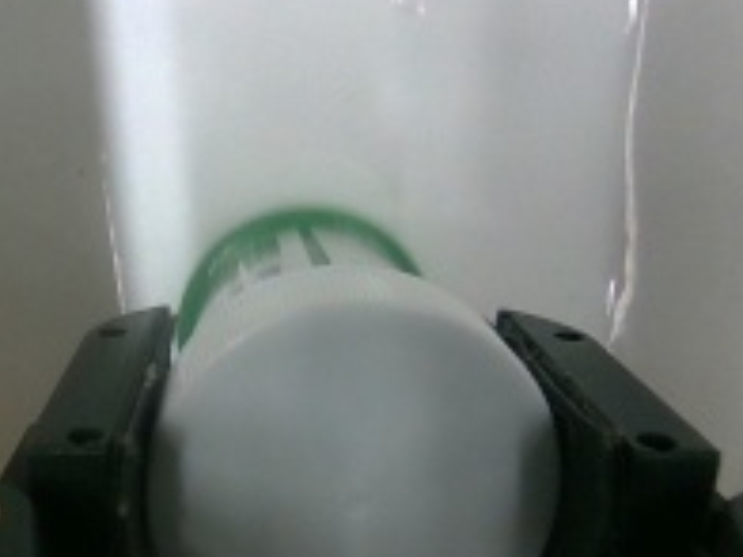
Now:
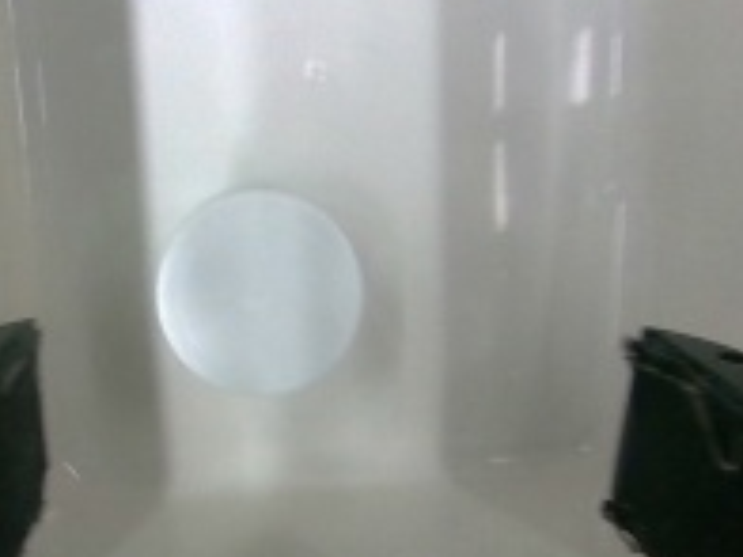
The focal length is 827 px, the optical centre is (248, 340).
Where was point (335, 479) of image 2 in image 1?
out of view
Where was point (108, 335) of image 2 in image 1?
hidden
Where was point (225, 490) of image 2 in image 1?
out of view
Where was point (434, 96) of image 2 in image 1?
[620, 30]
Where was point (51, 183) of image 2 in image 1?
out of view
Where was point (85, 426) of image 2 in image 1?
hidden
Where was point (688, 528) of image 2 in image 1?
on the gripper
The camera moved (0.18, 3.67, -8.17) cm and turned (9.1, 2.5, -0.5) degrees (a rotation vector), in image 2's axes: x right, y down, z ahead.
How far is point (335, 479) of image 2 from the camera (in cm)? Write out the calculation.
Same point in image 1: out of view, so can't triangulate
Depth ≈ 23.0 cm
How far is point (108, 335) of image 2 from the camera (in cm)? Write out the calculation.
Same point in image 1: hidden, so can't triangulate
Depth ≈ 22.0 cm
